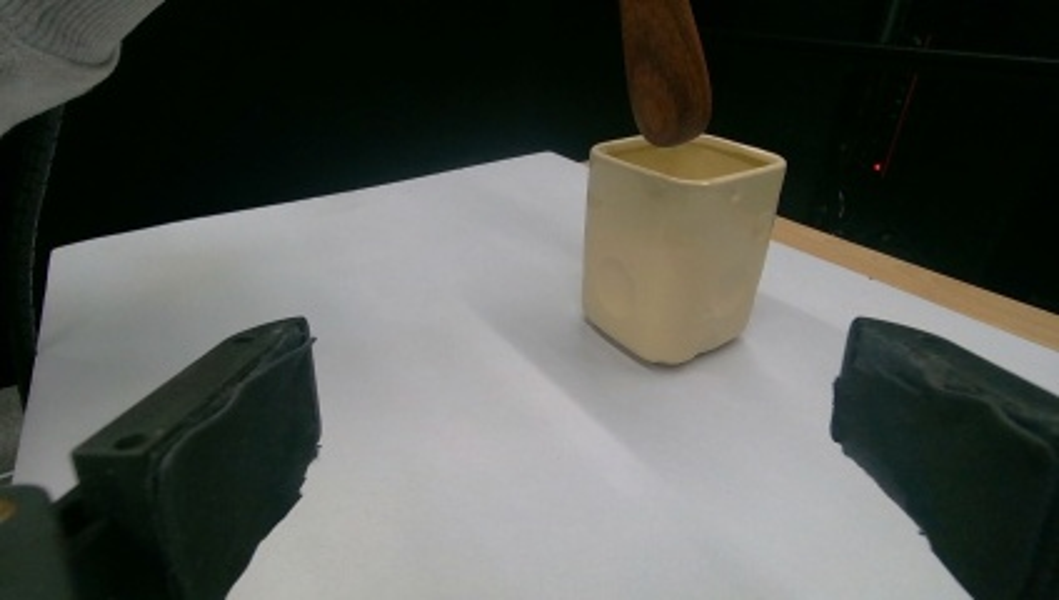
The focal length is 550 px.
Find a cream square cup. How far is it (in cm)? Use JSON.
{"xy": [683, 198], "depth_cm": 24.8}
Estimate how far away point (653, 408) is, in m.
0.277
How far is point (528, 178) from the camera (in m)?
0.586
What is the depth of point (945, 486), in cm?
6.9
